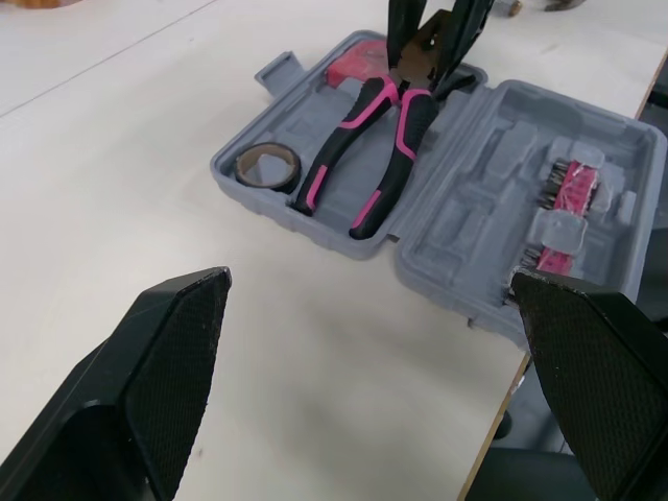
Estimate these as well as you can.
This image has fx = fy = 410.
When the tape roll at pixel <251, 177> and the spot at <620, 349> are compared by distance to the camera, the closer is the spot at <620, 349>.
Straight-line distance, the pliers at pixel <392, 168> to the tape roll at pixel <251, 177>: 90 millimeters.
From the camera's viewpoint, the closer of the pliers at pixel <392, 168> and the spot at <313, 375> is the spot at <313, 375>.
